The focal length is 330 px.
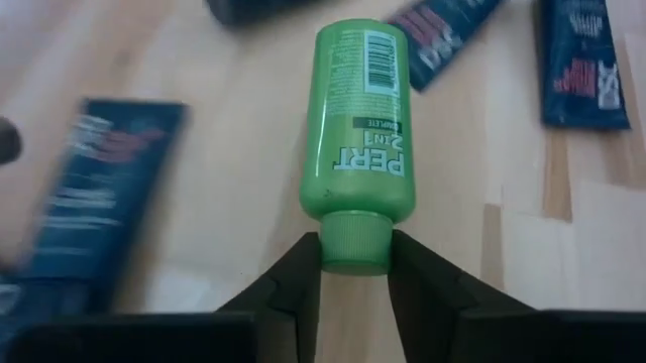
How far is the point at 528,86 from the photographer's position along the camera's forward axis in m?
0.179

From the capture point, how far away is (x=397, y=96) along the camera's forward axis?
0.366 ft

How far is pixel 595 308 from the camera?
13.7 centimetres

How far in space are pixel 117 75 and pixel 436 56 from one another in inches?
6.27

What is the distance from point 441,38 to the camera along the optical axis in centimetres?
17.0

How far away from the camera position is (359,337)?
12.3 cm

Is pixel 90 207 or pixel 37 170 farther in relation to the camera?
pixel 37 170

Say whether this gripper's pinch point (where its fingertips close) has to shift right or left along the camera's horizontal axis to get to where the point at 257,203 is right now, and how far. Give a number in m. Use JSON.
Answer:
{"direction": "left", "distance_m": 0.039}

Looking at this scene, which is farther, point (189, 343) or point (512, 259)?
point (512, 259)

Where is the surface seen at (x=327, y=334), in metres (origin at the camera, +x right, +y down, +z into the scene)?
(0.001, 0.056, 0.122)

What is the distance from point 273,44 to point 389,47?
79 mm

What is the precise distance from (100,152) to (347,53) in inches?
4.00

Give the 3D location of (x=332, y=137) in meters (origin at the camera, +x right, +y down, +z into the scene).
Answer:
(0.002, -0.015, 0.103)

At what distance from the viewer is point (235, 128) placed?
152mm

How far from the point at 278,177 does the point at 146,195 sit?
0.053 meters

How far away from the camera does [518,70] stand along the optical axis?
18.3cm

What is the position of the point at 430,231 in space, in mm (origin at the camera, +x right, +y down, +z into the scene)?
(46, 20, 142)

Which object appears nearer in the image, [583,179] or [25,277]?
[25,277]

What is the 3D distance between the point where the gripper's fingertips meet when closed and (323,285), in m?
0.030

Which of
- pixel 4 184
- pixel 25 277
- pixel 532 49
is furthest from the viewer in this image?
pixel 532 49

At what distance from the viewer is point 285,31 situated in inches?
7.00

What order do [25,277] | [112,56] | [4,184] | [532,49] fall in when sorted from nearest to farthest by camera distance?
[25,277], [4,184], [112,56], [532,49]

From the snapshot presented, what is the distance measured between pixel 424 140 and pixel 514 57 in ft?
0.276

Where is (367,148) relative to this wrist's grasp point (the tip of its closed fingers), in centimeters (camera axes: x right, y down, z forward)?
(0.3, -3.0, -0.9)

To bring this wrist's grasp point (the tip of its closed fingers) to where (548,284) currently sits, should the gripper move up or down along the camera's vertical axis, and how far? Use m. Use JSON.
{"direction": "down", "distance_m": 0.024}

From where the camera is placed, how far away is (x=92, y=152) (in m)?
0.125

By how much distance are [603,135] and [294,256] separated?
183mm
